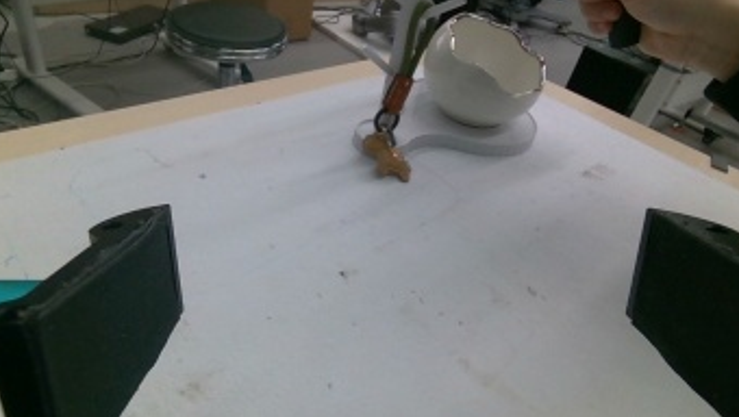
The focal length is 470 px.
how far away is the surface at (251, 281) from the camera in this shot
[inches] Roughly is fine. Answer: about 13 inches
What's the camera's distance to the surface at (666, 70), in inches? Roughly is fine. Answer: about 74 inches
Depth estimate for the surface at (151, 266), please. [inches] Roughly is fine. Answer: about 3 inches
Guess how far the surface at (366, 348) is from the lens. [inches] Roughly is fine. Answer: about 12 inches
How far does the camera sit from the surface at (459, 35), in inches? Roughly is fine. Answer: about 20 inches
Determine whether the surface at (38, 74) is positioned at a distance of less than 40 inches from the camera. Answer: no
